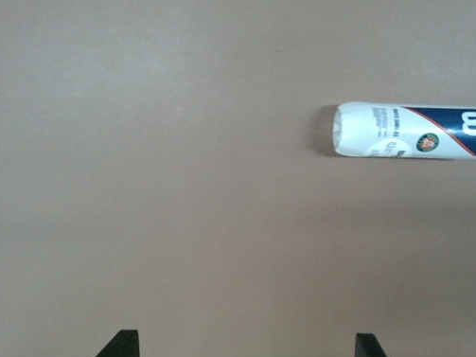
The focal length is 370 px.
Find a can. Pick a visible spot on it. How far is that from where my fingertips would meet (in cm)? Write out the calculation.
Where the fingertips would meet: at (247, 354), depth ≈ 16.4 cm
Can: at (369, 130), depth ≈ 48.6 cm
Ahead = object depth - fingertip depth = 48.6 - 16.4 = 32.2 cm
Right of the fingertips ≈ 14.1 cm
Down from the fingertips ≈ -17.5 cm
Distance = √(ahead² + right² + down²) = √(32.2² + 14.1² + (-17.5)²) = 39.3 cm
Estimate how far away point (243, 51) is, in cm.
52.1
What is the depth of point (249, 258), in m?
0.62
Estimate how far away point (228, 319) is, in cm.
65.1
